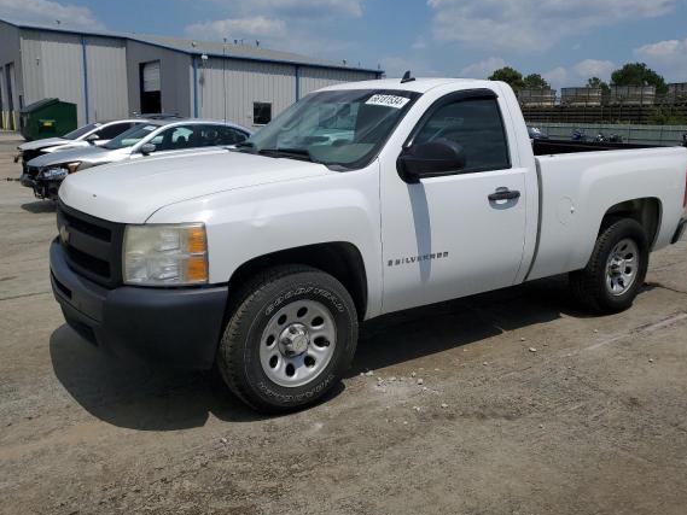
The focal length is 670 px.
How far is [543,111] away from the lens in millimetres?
62429

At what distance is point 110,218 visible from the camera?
11.7 ft

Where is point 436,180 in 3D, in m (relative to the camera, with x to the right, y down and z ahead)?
(0.60, -0.50, 4.32)

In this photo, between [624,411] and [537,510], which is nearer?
[537,510]

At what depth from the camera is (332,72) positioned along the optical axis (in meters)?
35.2

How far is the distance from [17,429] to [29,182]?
907 centimetres

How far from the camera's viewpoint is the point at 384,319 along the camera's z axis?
5768 millimetres

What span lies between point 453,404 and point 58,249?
8.89ft

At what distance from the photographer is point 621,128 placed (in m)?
45.3

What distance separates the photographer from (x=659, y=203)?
6.06m

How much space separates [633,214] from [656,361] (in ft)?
5.53

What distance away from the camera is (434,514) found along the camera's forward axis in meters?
3.04

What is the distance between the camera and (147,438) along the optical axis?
368 centimetres

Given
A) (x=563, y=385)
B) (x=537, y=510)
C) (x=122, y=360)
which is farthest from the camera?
(x=563, y=385)

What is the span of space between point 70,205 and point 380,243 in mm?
1883

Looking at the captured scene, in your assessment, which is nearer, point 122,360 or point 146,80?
point 122,360

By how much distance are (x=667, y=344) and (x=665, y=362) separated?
415mm

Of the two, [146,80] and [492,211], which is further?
[146,80]

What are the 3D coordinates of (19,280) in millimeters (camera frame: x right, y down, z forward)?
(-3345, 237, 6941)

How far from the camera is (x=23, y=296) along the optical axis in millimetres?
6374

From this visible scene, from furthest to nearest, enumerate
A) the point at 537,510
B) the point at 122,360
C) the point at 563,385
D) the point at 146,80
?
1. the point at 146,80
2. the point at 563,385
3. the point at 122,360
4. the point at 537,510

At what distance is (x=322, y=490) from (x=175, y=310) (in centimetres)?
114

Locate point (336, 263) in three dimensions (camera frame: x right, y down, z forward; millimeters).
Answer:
(-45, 37, 4134)
